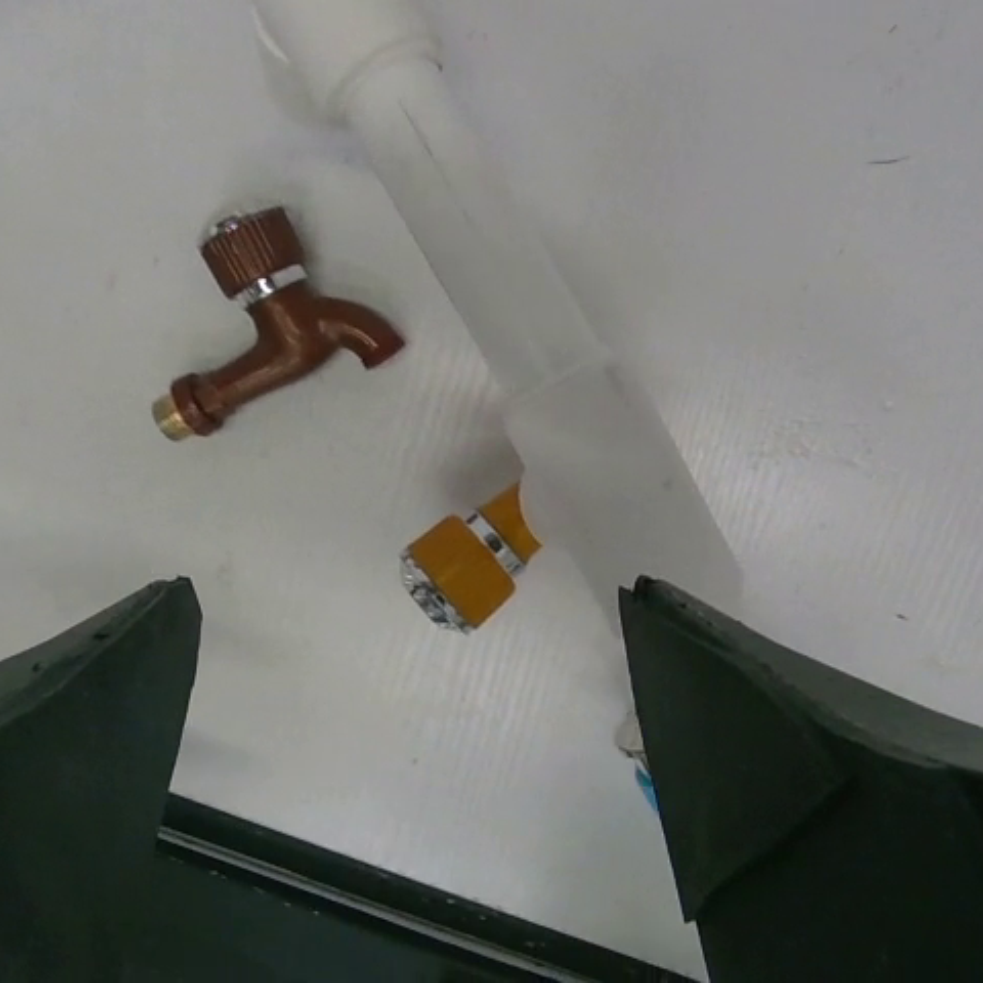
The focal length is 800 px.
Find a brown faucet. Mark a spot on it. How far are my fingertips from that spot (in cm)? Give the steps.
Where the fingertips would meet: at (408, 596), depth ≈ 14.9 cm
Brown faucet: at (252, 250), depth ≈ 30.2 cm
Forward = object depth - fingertip depth = 30.2 - 14.9 = 15.3 cm
Right of the fingertips ≈ -6.1 cm
Down from the fingertips ≈ -11.3 cm
Straight-line distance = √(forward² + right² + down²) = √(15.3² + (-6.1)² + (-11.3)²) = 20.0 cm
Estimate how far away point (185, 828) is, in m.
0.38
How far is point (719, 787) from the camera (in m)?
0.10
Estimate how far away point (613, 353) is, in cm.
31.7
